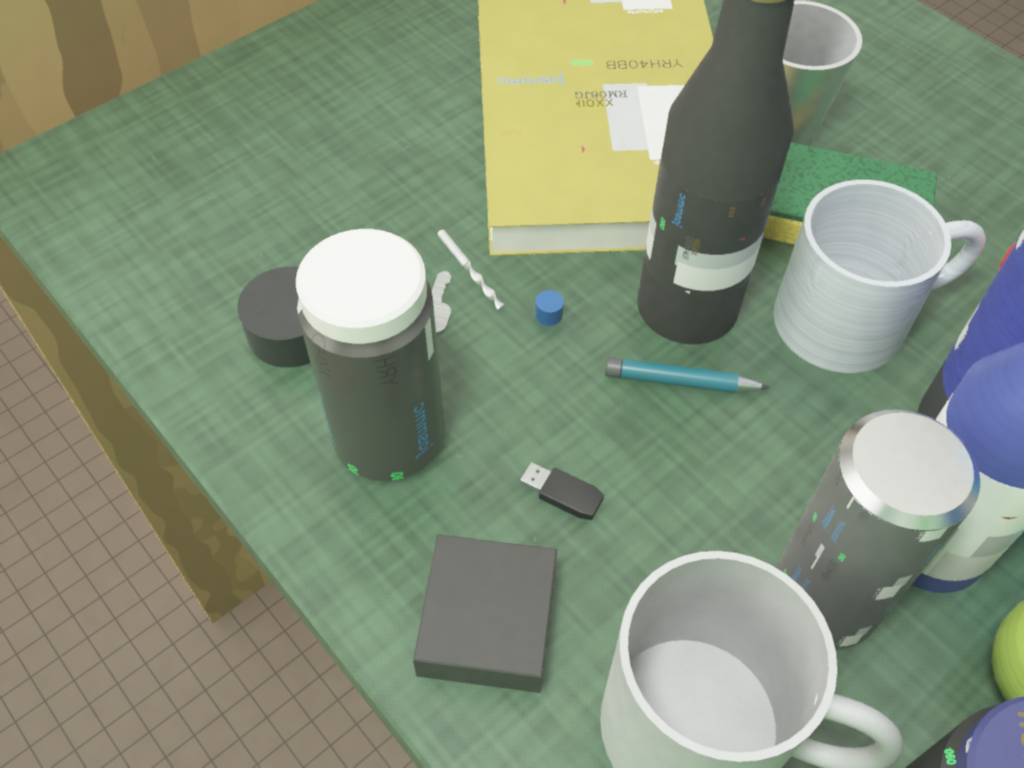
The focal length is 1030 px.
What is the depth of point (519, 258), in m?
0.62
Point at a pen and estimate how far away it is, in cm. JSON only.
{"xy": [679, 376], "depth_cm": 56.4}
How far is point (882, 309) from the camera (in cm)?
53.1
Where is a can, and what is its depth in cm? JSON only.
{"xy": [879, 518], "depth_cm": 38.2}
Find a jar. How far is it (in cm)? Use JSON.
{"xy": [373, 351], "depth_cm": 44.1}
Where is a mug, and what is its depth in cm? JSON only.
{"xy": [730, 674], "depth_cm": 47.6}
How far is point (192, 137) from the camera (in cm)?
68.3
